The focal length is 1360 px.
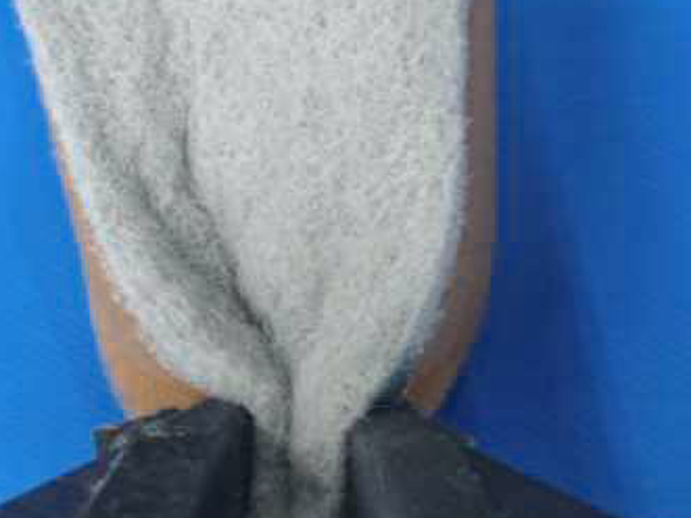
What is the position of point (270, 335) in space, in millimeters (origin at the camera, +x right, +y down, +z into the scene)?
(-9, 9, 154)

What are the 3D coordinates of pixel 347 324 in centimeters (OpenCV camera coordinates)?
(0.0, 0.7, 14.8)

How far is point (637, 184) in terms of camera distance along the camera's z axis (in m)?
0.189

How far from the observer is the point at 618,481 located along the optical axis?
181mm

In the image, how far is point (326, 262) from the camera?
0.503ft

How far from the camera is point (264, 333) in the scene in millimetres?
154

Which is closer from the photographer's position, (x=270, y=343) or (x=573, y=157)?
(x=270, y=343)

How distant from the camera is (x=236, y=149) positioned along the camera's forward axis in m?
0.157

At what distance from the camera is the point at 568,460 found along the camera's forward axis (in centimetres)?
18.0

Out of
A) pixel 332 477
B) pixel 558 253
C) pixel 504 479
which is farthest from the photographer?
pixel 558 253

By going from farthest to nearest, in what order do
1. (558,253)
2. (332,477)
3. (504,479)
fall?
1. (558,253)
2. (332,477)
3. (504,479)

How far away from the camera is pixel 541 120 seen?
0.189m

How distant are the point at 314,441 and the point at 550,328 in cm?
5.1

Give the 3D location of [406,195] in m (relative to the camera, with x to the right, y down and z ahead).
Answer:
(0.007, -0.007, 0.152)

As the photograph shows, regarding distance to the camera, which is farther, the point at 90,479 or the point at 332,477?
the point at 332,477

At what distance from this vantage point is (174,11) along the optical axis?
159mm

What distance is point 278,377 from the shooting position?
0.149m

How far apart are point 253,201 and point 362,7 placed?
25mm

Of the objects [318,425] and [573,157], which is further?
[573,157]

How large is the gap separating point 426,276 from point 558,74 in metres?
0.054

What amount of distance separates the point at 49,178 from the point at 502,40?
65 millimetres

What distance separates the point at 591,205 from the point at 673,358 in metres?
0.024

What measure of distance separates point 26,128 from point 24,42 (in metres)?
0.012
